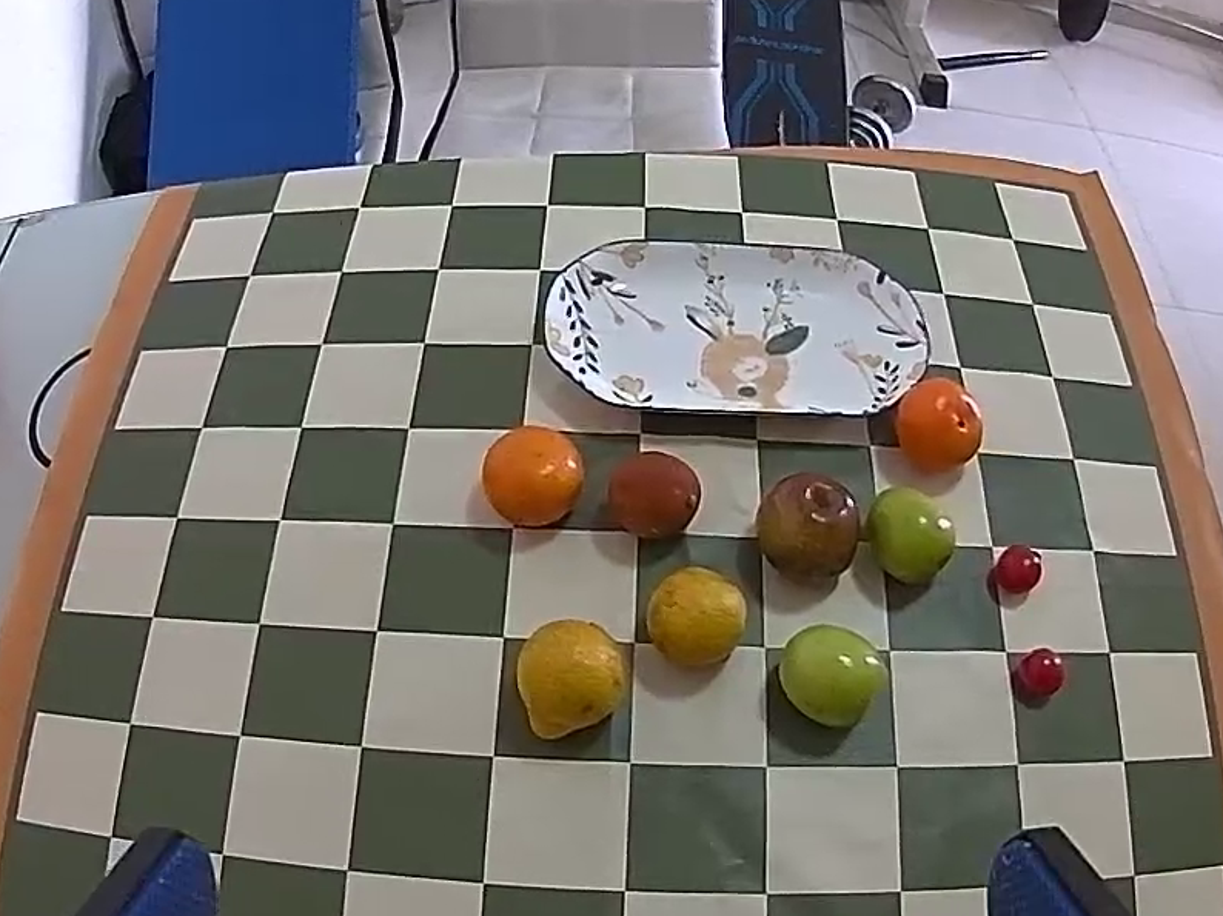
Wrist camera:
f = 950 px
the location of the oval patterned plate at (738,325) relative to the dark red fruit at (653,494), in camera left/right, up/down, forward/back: 6.9 cm right, 13.1 cm up and 10.7 cm forward
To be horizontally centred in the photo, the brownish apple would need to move left.
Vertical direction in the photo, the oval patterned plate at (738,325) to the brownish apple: down.
